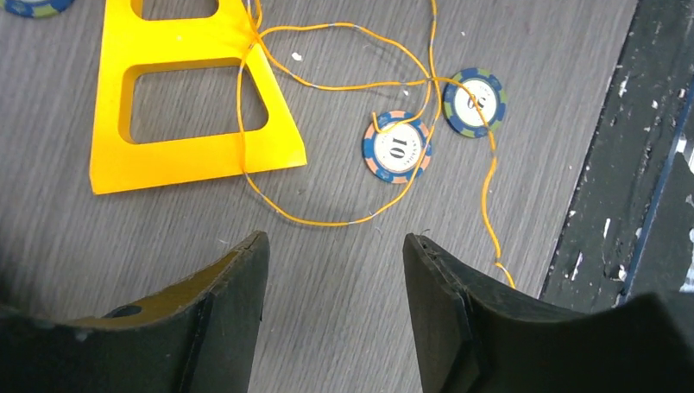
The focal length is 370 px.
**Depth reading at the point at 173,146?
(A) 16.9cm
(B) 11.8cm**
A

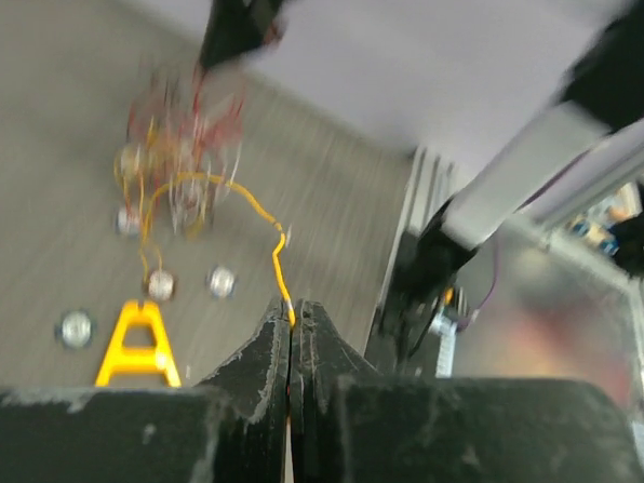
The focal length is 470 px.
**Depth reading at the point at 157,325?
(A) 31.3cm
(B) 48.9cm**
B

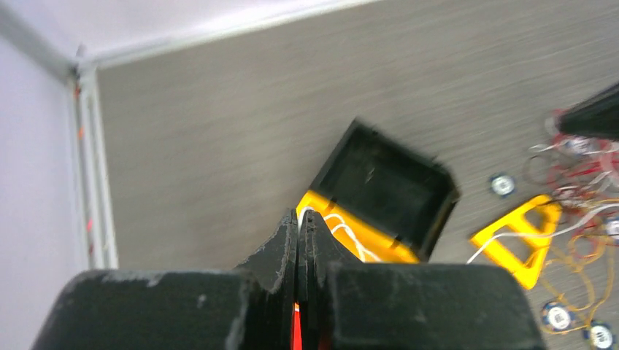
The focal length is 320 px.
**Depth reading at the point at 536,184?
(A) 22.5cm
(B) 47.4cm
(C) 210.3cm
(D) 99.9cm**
B

